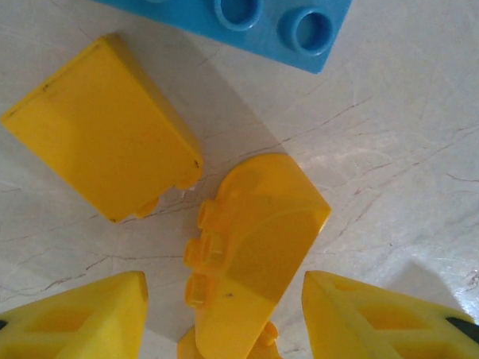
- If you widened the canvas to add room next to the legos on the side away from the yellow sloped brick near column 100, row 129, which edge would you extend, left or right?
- right
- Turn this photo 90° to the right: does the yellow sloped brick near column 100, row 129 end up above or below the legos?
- above
